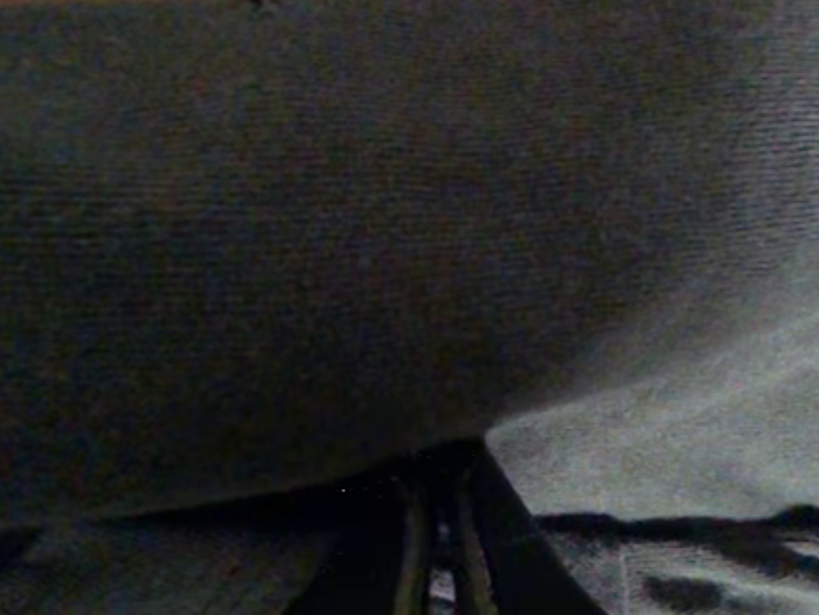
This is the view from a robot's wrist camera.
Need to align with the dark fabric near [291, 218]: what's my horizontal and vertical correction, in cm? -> left by 1.4; up by 4.3
